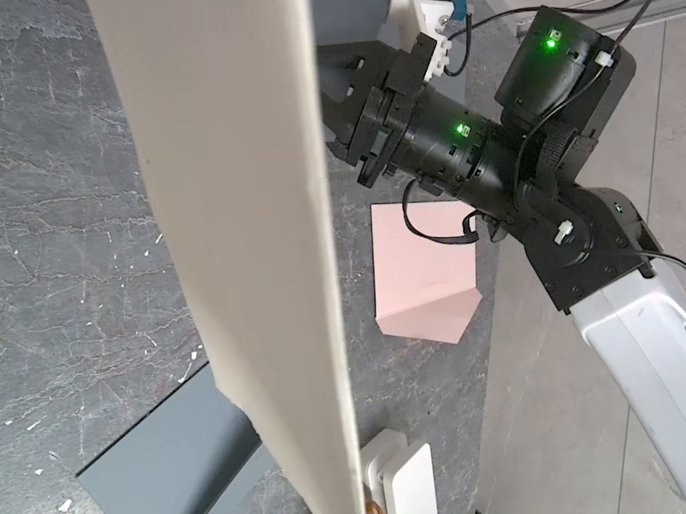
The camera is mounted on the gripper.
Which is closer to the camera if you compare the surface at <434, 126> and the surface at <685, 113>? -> The surface at <434, 126>, it seems.
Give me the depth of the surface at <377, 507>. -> It's about 450 millimeters away.
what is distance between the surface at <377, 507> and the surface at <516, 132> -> Estimated: 340 millimeters.
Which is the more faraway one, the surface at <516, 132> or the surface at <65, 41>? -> That would be the surface at <516, 132>.
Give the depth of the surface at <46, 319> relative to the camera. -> Its depth is about 282 millimeters.
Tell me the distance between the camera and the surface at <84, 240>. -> The depth is 298 millimeters.
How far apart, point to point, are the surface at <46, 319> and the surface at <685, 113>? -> About 760 millimeters apart.
